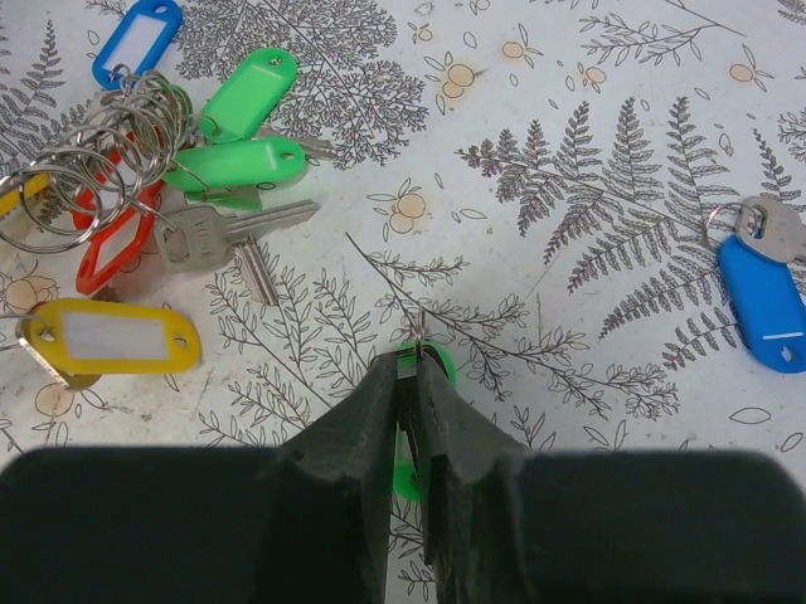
- After a left-right flip of the image, is the blue-tagged key at pixel column 141, row 38 to the right or left of the green-tagged key at pixel column 265, row 160?
A. left
B. right
- B
- In this photo, which edge of the green-tagged key at pixel column 265, row 160 faces toward the yellow tag at pixel column 85, row 336: left or right?
A. right
B. left
- B
- Which side of the yellow tag at pixel column 85, row 336, right or left in the image, would need padding to protect it from a sideways knock against the green tag at pixel column 256, row 87?
A. right
B. left
- A
